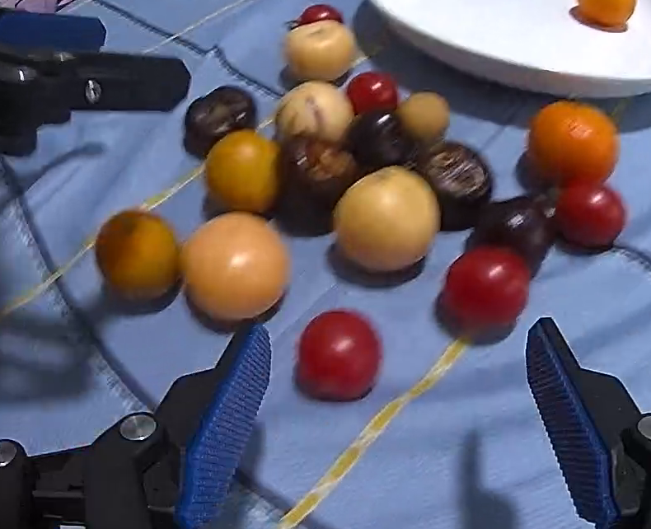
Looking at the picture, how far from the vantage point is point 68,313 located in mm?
204

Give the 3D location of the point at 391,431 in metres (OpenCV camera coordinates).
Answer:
(0.020, 0.056, 0.163)

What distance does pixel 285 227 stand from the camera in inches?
8.89

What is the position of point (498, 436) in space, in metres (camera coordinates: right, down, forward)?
(0.055, 0.059, 0.157)

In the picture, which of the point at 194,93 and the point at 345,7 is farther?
the point at 345,7

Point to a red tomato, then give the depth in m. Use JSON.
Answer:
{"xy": [338, 353], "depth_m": 0.161}

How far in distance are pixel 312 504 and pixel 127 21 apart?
40.5 centimetres

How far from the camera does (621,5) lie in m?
0.282

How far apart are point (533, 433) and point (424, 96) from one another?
16.9 centimetres

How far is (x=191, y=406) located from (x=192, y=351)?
10.4 centimetres

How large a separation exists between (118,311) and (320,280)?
0.087 meters

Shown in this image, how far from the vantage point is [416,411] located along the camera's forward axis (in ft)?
0.547

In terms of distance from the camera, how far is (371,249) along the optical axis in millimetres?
189

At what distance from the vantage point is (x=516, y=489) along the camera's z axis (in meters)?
0.144

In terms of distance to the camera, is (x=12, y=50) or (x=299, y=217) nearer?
(x=12, y=50)

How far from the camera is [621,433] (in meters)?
0.071

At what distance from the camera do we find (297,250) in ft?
0.714
